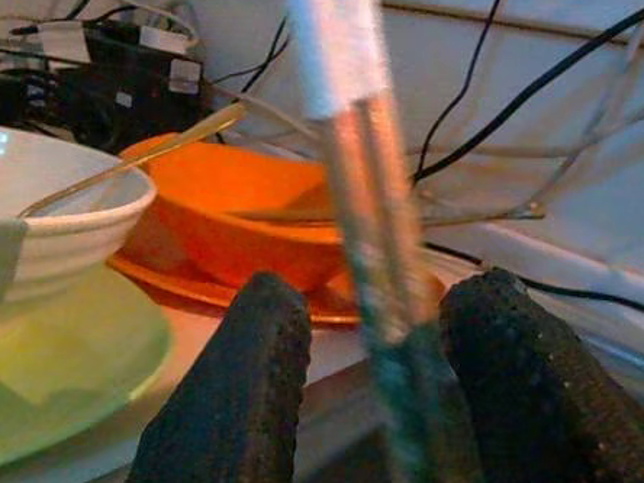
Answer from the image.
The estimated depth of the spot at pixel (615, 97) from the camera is 0.407 m.
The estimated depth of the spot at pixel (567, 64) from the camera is 0.372 m.
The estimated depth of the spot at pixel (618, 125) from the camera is 0.397 m.
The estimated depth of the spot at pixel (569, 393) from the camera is 0.066 m.
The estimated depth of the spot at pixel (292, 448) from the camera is 0.071 m.
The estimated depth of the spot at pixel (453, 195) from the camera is 0.496 m.
